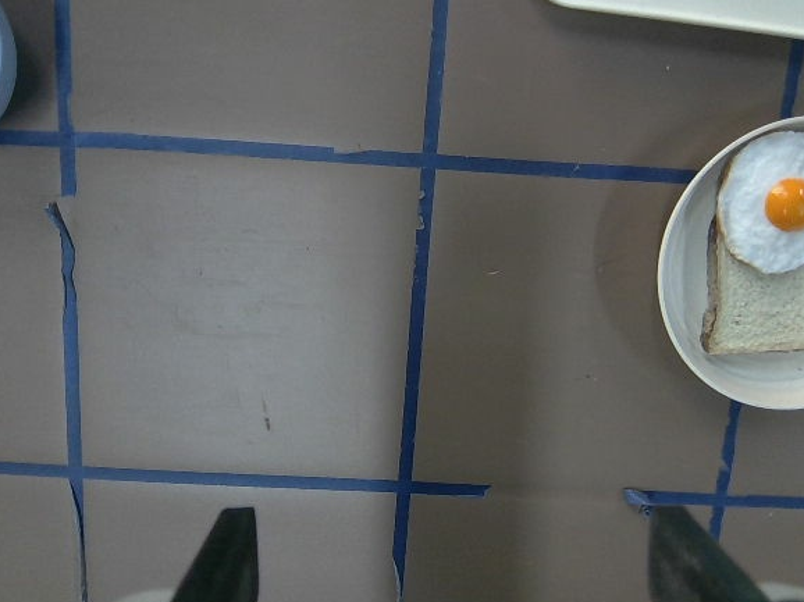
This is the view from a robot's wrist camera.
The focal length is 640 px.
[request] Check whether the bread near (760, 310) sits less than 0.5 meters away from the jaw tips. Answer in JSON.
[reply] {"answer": true}
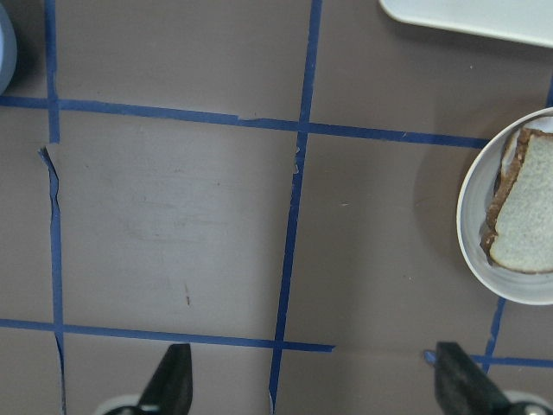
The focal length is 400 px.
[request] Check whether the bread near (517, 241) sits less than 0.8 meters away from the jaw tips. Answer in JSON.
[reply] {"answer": true}
